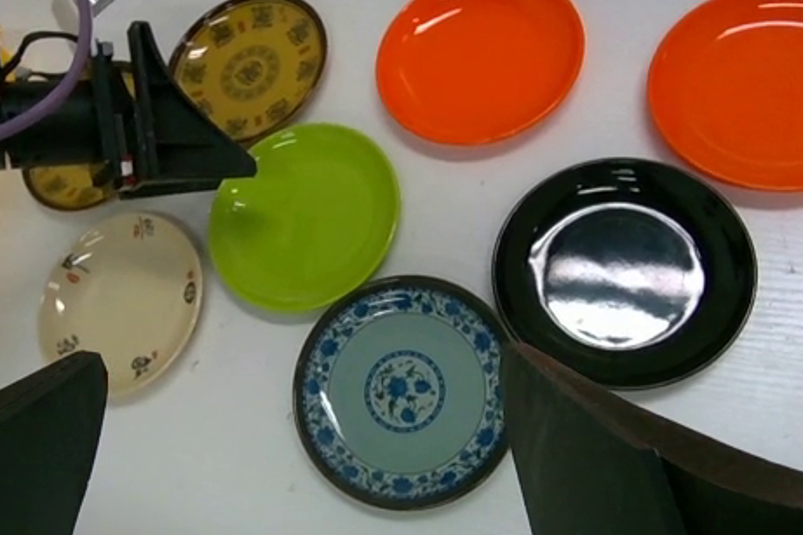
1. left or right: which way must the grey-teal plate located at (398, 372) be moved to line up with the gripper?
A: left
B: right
A
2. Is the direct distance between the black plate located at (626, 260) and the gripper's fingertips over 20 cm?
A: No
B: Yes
B
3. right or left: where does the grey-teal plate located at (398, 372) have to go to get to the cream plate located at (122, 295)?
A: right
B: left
B
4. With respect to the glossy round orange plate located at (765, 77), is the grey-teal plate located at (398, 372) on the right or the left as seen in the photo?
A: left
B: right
A
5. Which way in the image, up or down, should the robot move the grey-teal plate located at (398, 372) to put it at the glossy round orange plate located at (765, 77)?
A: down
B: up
B
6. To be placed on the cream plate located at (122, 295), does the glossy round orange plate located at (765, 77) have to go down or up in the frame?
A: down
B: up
A
